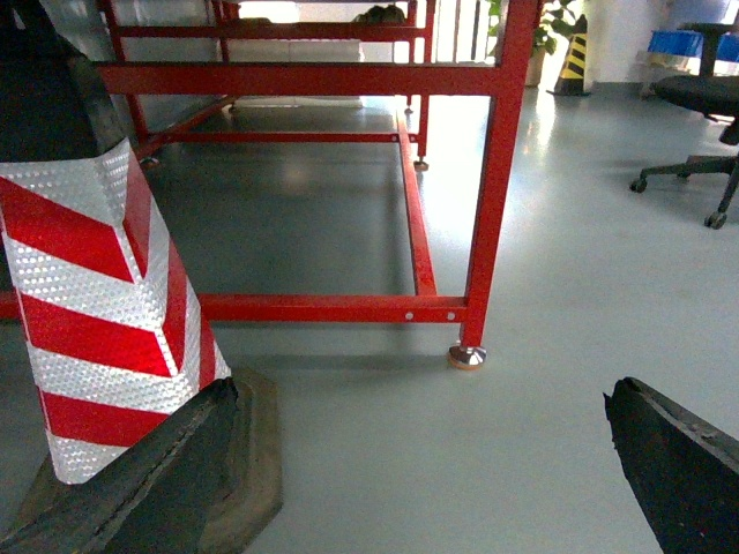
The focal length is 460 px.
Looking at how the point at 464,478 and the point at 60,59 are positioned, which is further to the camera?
the point at 464,478

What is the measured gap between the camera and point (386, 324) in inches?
42.63

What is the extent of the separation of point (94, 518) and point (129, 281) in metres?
0.516

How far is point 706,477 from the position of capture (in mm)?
76

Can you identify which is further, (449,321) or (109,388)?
(449,321)

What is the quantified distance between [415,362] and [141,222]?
23.93 inches

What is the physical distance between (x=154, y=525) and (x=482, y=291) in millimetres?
832

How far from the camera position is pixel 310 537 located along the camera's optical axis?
25.90 inches

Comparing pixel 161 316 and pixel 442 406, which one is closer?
pixel 161 316

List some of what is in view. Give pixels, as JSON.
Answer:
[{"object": "office chair", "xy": [704, 104]}]

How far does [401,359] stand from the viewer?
0.986 metres

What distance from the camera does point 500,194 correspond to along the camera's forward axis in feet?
2.501

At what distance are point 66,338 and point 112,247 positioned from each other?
0.126 metres

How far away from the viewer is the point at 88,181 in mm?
468

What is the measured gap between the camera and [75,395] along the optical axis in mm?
557

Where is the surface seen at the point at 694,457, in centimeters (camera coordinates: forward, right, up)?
(7.8, 5.4, -2.9)

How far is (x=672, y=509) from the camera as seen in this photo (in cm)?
8.3

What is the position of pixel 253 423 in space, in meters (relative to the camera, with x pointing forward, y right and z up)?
(0.797, -0.211, -0.232)
